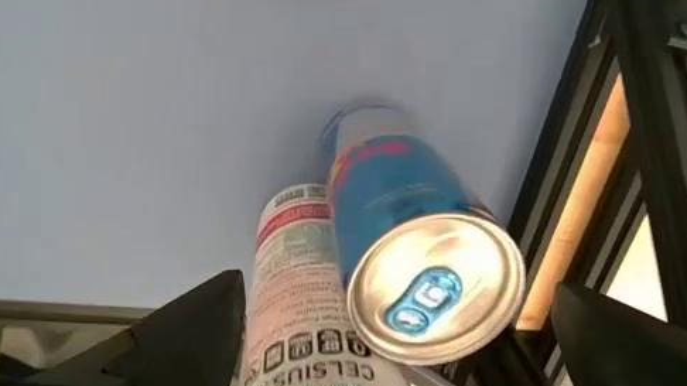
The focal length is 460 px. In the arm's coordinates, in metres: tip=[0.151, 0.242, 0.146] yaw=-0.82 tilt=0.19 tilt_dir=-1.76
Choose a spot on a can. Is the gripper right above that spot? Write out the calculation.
Can: at (431, 262)
Spot straight below the gripper: (395, 259)
Error right in the image ≈ 0.011 m
Error up in the image ≈ -0.002 m
Image right, in the arm's axes = (cos(yaw), sin(yaw)) = (cos(-0.82), sin(-0.82)) = (0.682, -0.731)
Image up, in the arm's axes = (-sin(yaw), cos(yaw)) = (0.731, 0.682)
Move = error right × image right + error up × image up = 0.011 × (0.682, -0.731) + (-0.002) × (0.731, 0.682) = (0.006, -0.009) m
New position = tip + move = (0.151, 0.242) + (0.006, -0.009) = (0.157, 0.233) m
Distance to move = √(0.006² + (-0.009)²) = 0.011 m
Lined up (within 0.02 m)? 0.011 < 0.02, so yes
